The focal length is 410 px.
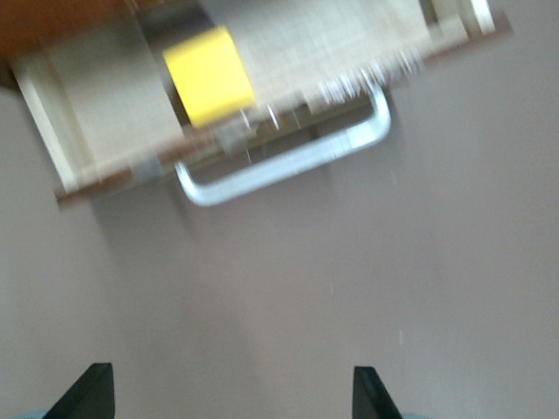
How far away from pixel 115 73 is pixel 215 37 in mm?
100

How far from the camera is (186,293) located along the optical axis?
47.3cm

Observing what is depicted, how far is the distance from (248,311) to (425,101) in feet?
1.029

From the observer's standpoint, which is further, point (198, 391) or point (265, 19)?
point (198, 391)

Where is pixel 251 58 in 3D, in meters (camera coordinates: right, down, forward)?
(-0.023, -0.122, 0.335)

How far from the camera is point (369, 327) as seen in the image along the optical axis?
483mm

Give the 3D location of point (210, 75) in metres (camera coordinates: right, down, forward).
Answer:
(-0.048, -0.092, 0.284)

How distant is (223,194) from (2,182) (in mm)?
284

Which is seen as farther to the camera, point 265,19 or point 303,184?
point 303,184

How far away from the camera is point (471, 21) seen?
31.1cm

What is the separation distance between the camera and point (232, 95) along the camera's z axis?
28.6 cm

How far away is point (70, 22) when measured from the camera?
24.6 centimetres

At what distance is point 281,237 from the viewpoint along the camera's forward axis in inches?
18.59

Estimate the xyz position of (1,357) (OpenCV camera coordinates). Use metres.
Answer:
(-0.337, 0.179, 0.471)

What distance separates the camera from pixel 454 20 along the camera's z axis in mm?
327

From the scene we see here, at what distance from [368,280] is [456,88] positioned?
23.8 cm

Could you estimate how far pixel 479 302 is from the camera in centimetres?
48.6

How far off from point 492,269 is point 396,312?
0.123m

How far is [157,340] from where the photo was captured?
0.476 meters

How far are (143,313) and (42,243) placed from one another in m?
0.144

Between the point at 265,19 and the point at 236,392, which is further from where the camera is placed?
the point at 236,392
